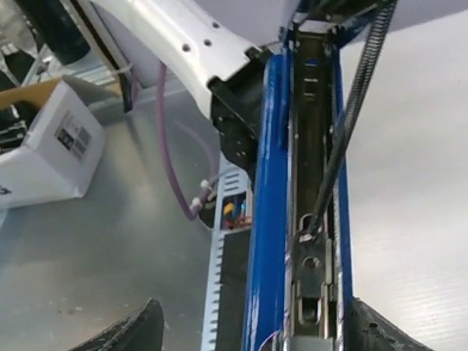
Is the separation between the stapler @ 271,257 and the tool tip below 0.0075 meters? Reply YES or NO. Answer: NO
